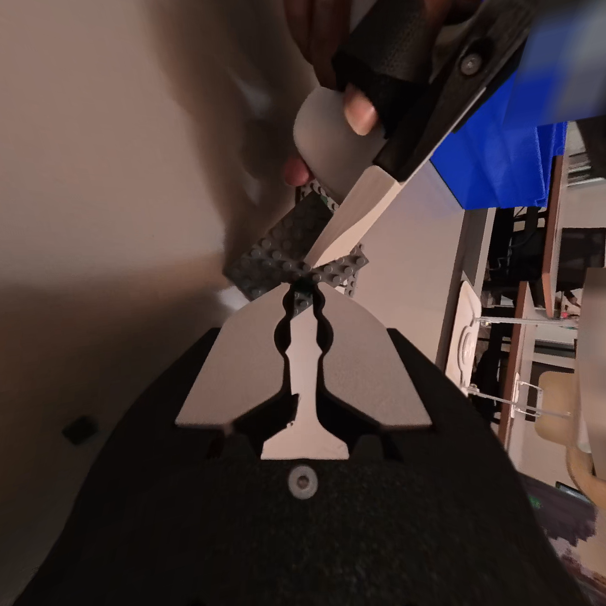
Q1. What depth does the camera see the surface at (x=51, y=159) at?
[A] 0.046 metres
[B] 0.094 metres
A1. B

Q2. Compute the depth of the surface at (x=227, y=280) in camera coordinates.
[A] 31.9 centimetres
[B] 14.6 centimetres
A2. B

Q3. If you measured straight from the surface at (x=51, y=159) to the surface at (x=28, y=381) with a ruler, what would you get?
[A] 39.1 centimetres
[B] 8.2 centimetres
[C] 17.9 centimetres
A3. B

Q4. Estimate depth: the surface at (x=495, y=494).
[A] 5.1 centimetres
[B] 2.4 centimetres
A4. A

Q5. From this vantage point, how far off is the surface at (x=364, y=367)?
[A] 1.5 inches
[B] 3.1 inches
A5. B

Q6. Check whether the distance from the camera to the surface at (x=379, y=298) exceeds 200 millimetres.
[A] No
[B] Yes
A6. B

